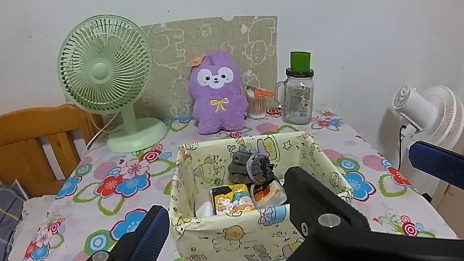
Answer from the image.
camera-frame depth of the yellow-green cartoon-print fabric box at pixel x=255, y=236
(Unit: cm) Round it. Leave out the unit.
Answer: 23
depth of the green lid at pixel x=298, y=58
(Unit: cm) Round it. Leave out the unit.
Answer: 54
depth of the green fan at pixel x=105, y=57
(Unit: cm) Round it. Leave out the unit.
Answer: 38
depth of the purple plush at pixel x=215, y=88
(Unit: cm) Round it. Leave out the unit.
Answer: 57
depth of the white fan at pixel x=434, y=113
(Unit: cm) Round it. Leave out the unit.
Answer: 62
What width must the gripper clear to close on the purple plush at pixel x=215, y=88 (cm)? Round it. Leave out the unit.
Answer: 12
